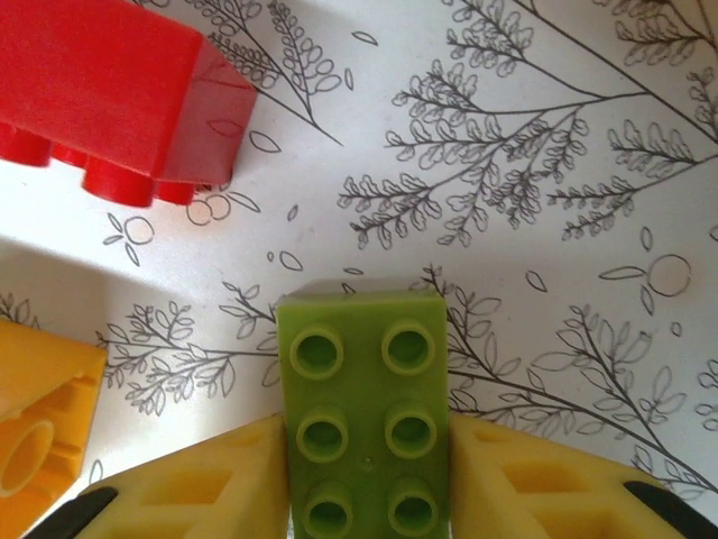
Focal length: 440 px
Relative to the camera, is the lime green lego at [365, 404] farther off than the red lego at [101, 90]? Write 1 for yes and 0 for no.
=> 1
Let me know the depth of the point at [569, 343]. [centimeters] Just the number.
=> 9.2
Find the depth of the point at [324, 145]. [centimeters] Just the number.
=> 8.5
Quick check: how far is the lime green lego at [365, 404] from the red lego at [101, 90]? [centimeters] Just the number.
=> 6.3
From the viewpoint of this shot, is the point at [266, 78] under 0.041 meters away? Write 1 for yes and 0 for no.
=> 0
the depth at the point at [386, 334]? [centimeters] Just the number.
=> 7.7
